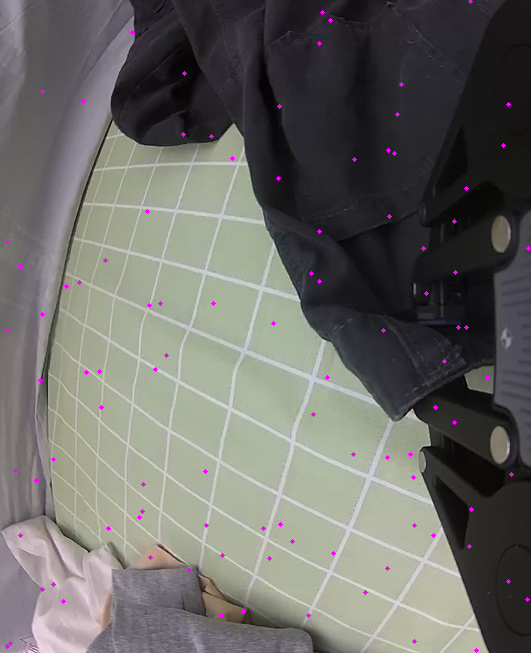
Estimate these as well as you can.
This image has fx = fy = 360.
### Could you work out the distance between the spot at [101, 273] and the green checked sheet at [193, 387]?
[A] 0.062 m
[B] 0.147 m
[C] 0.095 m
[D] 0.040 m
[B] 0.147 m

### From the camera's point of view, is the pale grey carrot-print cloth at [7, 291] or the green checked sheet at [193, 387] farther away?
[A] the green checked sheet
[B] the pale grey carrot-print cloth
[B] the pale grey carrot-print cloth

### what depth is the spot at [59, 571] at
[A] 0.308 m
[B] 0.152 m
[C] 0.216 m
[A] 0.308 m

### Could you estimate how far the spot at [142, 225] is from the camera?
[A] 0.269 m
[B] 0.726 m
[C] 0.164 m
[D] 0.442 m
[A] 0.269 m

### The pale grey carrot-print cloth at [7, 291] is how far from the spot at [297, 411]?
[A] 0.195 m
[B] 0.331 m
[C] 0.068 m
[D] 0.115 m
[B] 0.331 m

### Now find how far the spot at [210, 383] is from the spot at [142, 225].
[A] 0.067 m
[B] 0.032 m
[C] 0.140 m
[C] 0.140 m

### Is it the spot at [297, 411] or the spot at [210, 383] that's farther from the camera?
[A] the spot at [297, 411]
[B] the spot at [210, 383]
[B] the spot at [210, 383]

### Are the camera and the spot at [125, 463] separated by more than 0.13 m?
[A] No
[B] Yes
[B] Yes

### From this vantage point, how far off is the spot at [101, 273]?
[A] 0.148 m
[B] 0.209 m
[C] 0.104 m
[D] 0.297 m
[D] 0.297 m

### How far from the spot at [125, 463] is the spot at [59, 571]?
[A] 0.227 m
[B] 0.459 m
[A] 0.227 m

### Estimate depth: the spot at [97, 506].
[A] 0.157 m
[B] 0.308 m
[B] 0.308 m

